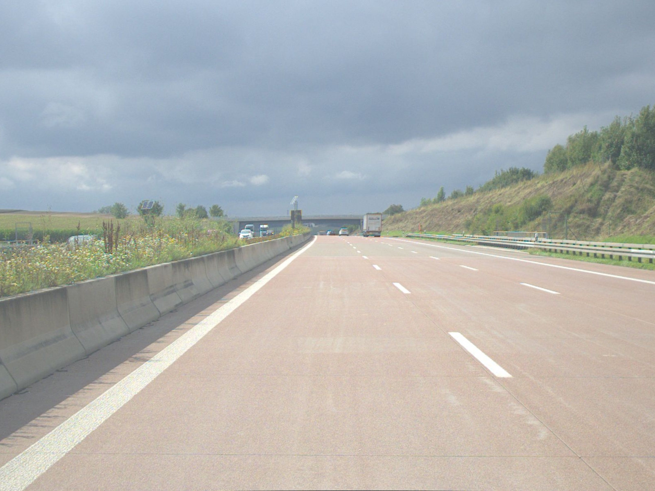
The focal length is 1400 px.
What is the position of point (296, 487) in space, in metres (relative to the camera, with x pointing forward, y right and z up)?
(8.18, -0.18, -1.40)

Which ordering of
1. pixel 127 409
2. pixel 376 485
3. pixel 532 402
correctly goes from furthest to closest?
pixel 532 402, pixel 127 409, pixel 376 485

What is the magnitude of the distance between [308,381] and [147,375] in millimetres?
1689

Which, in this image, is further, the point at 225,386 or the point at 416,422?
the point at 225,386

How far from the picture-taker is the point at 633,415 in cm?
1155

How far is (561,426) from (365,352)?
20.7ft

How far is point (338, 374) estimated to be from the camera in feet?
47.7

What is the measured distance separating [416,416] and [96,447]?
9.32 ft

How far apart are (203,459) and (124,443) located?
904 millimetres

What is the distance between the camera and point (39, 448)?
9590 mm

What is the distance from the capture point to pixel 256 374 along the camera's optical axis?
14419mm

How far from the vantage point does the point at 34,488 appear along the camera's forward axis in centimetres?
820

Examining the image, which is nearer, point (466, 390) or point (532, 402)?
point (532, 402)

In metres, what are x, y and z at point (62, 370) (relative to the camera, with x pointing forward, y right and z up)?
(14.24, -2.69, -1.26)

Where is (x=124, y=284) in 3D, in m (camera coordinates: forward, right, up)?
(19.45, -2.81, -0.53)

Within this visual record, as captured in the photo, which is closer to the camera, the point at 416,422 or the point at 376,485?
the point at 376,485

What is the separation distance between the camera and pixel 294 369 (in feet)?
48.8

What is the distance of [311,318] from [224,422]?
12152mm

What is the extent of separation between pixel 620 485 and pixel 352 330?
477 inches

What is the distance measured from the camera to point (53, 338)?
1474 cm

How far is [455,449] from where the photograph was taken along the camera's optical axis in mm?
9664

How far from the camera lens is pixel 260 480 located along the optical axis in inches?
333

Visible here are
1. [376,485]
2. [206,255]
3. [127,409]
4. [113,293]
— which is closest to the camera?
[376,485]
